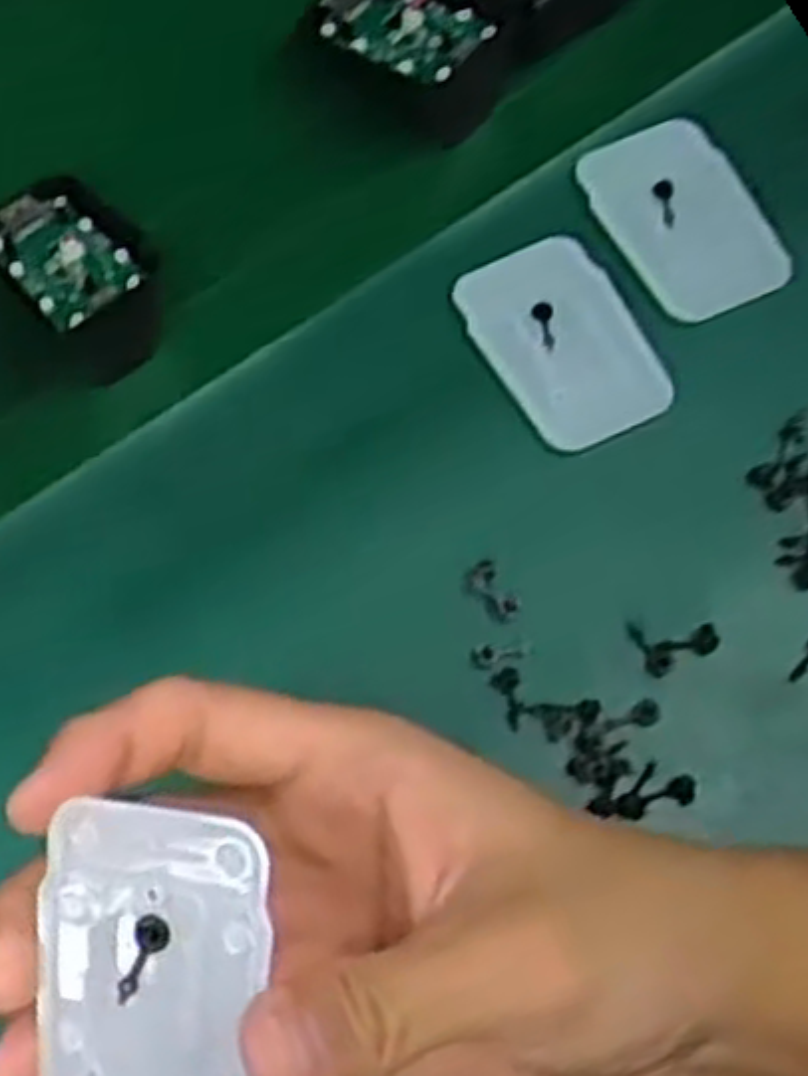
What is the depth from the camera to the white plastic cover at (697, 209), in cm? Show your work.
Edge pixels: (628, 136), (740, 307)
Physical size parallel to the image plane ≈ 6.5 cm
Size in the image = √((740 - 628)² + (307 - 136)²) = 204 px
Focal length ≈ 1450 px
Depth = focal length · physical size / size in the image = 1450 · 6.5 / 204 = 46.2 cm
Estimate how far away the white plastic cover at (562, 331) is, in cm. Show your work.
Edge pixels: (508, 254), (619, 434)
Physical size parallel to the image plane ≈ 6.7 cm
Size in the image = √((619 - 508)² + (434 - 254)²) = 211 px
Depth = focal length · physical size / size in the image = 1450 · 6.7 / 211 = 46.0 cm
